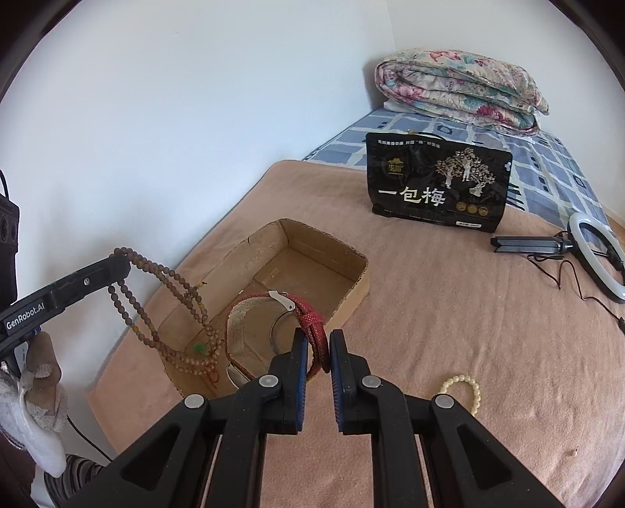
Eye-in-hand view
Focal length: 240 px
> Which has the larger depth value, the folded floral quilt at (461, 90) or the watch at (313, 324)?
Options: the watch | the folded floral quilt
the folded floral quilt
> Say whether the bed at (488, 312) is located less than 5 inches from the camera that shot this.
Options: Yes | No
No
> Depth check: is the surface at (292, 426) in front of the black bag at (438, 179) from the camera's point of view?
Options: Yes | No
Yes
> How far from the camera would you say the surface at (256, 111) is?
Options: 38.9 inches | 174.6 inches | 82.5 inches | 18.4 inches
18.4 inches
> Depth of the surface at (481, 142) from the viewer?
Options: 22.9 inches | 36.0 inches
22.9 inches
